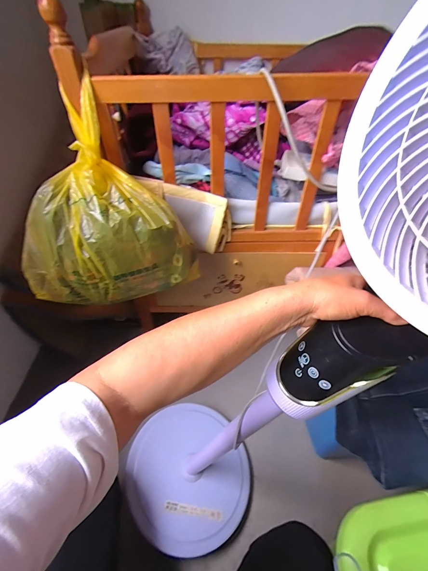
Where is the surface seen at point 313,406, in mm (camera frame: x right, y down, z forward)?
(123, 149, 333)

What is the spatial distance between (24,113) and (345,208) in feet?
1.79

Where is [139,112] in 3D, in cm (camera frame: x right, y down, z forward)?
(-19.1, -44.1, 68.5)

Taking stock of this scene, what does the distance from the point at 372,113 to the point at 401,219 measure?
0.09 meters

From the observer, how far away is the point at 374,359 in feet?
0.93

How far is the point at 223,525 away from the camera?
652 millimetres

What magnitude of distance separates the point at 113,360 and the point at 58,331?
70.8cm

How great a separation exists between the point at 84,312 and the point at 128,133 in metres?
0.52

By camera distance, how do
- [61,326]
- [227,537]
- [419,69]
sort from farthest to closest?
1. [61,326]
2. [227,537]
3. [419,69]

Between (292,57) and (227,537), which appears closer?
(227,537)

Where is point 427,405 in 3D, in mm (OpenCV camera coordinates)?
(375, 212, 474)

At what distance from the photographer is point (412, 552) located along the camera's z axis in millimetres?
386

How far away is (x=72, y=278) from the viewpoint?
1.801ft

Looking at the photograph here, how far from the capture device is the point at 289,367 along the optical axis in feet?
1.12

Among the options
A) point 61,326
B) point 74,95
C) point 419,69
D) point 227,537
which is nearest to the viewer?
point 419,69

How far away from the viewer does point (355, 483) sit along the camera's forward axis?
2.427 feet

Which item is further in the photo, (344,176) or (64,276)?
(64,276)

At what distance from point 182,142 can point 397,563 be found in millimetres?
908

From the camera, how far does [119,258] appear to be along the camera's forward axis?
0.52 metres

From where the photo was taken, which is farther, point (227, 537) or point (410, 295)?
point (227, 537)

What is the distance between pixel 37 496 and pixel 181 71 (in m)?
1.11

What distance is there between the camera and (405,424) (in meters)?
0.47

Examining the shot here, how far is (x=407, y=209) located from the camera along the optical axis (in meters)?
0.19
